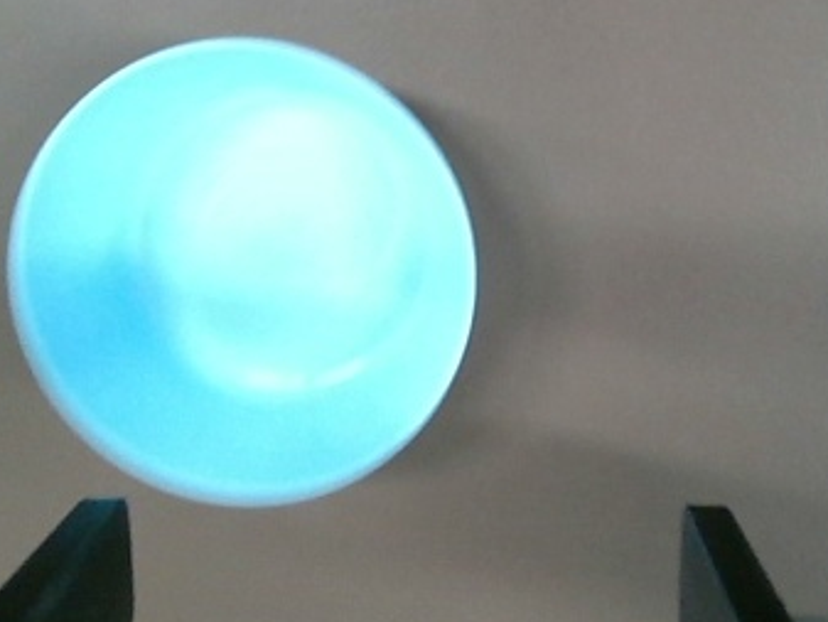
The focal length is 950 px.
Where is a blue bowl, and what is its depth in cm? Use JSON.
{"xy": [244, 261], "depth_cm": 28.1}
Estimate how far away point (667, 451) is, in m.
0.292
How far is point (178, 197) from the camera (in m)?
0.275
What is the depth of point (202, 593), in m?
0.302
